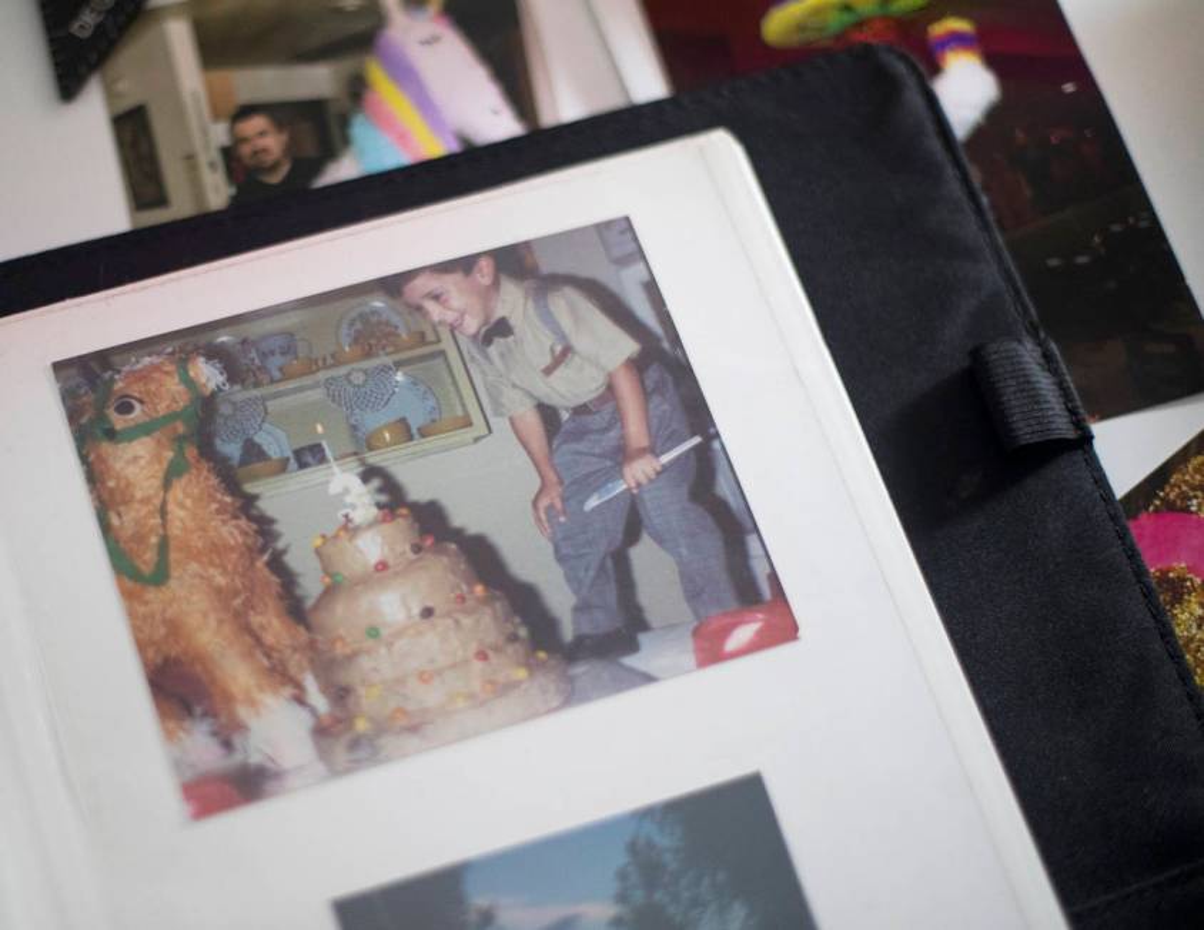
**Question:** What's the spatial distance between the printed photograph at (x=414, y=509) and point (x=679, y=281)? A rough figure will do.
**Answer:** 0.09 m

**Question:** Need depth of the printed photograph at (x=414, y=509) from the camera. A rough figure will do.
**Answer:** 0.41 m

**Question:** At what distance from the camera does point (x=347, y=140) appear? A rough figure will do.
**Answer:** 0.50 m

**Question:** Say the depth of point (x=679, y=281). A rough figure will do.
**Answer:** 0.43 m

**Question:** Any idea how far point (x=56, y=685) is from point (x=347, y=140)? A rough figure will do.
**Answer:** 0.18 m

